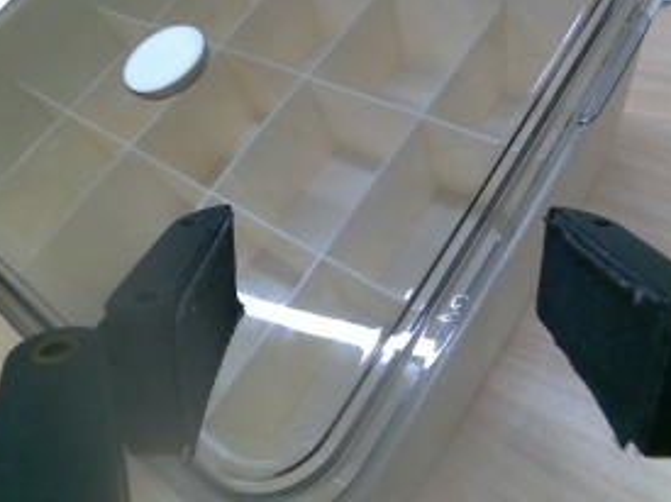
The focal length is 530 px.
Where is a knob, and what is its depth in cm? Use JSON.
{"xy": [164, 62], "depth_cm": 20.1}
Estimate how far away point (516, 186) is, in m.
0.133
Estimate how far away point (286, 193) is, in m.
0.237
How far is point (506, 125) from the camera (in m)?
0.232
